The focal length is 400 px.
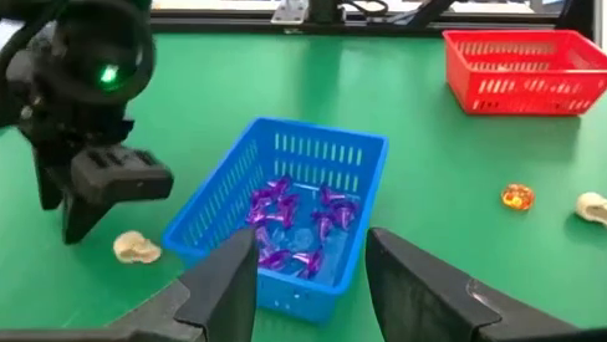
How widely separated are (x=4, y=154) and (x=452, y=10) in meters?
0.668

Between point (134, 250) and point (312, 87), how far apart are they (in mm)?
313

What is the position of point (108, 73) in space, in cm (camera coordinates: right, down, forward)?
(-12.2, -6.1, 24.5)

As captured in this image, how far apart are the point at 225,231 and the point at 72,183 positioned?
0.113 metres

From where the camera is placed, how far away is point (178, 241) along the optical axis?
24.0 cm

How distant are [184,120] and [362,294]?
286 millimetres

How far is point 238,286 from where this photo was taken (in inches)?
3.06

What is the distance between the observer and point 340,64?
22.38 inches

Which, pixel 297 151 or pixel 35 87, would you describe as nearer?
pixel 35 87

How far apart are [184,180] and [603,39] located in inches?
21.76

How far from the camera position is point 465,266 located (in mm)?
293

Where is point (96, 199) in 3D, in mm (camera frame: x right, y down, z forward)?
(-124, 17, 232)

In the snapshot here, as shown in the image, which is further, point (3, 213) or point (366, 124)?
point (366, 124)

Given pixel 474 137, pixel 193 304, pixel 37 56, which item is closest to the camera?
pixel 193 304

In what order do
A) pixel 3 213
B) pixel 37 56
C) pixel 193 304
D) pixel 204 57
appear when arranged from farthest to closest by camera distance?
pixel 204 57 > pixel 3 213 > pixel 37 56 > pixel 193 304

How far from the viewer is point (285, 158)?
351 millimetres

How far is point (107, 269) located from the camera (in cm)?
27.8

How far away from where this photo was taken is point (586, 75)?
1.371 ft

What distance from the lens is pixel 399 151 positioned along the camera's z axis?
40.8cm

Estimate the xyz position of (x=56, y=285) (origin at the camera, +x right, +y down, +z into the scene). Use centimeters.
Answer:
(-17.0, 7.9, 26.3)

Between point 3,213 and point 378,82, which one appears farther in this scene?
point 378,82

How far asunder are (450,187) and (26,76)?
33.3 centimetres

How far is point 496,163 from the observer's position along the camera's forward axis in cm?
39.4
